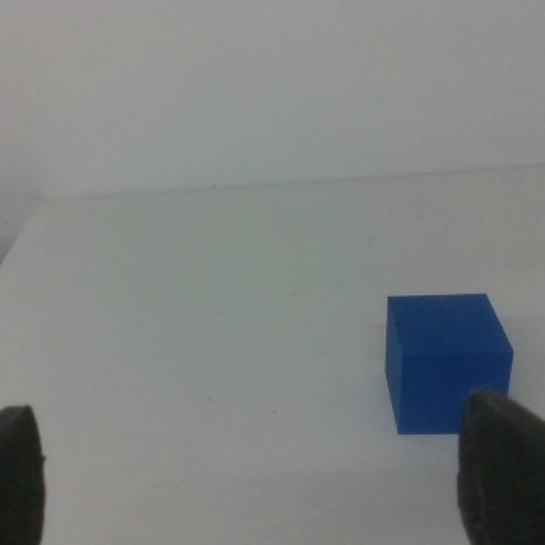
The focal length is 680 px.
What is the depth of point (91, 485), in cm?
33.0
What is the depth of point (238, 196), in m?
0.617
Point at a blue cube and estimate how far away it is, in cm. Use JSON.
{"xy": [448, 345], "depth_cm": 31.1}
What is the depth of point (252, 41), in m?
0.569
